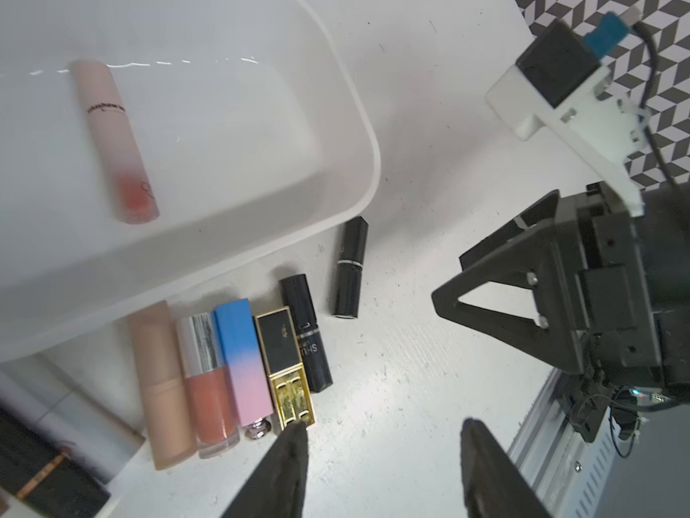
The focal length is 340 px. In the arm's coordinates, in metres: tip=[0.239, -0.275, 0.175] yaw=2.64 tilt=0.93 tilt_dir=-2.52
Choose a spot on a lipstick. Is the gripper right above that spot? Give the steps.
Lipstick: at (296, 297)
Where the gripper would land: (253, 394)
Gap right in the image ≈ 0.023 m
Gap up in the image ≈ 0.057 m
Image right, in the arm's axes = (cos(yaw), sin(yaw)) = (cos(2.64), sin(2.64)) = (-0.877, 0.481)
Image up, in the arm's axes = (-sin(yaw), cos(yaw)) = (-0.481, -0.877)
Move = gap right × image right + gap up × image up = 0.023 × (-0.877, 0.481) + 0.057 × (-0.481, -0.877) = (-0.048, -0.039) m
New position = tip + move = (0.239, -0.275) + (-0.048, -0.039) = (0.191, -0.314) m
Length of the move = √((-0.048)² + (-0.039)²) = 0.062 m
Lined up (within 0.02 m)? 0.062 ≥ 0.02, so no
